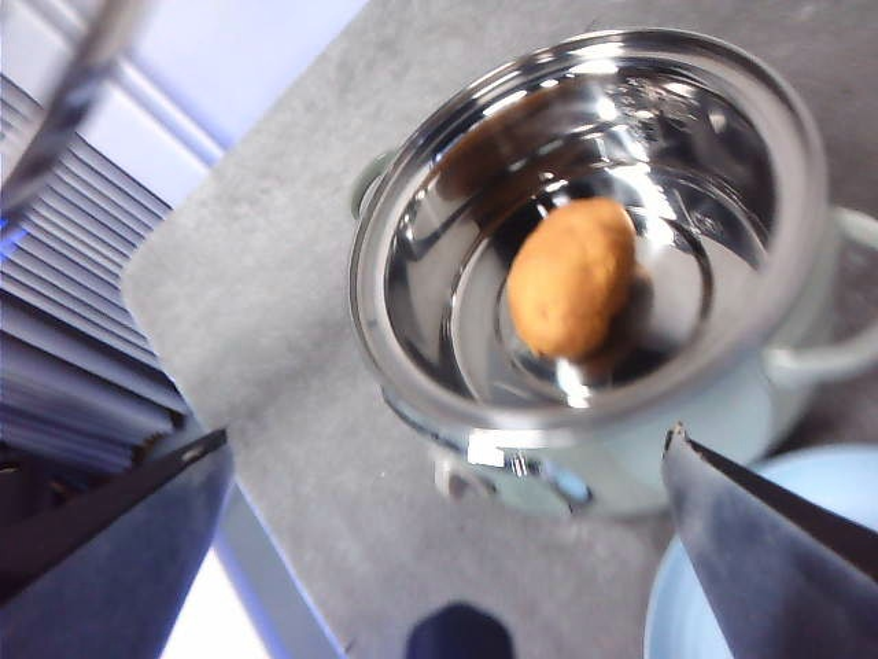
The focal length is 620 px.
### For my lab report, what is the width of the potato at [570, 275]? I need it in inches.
around 2.6 in

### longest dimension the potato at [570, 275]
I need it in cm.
around 9.2 cm

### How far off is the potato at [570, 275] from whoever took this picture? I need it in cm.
around 32.2 cm

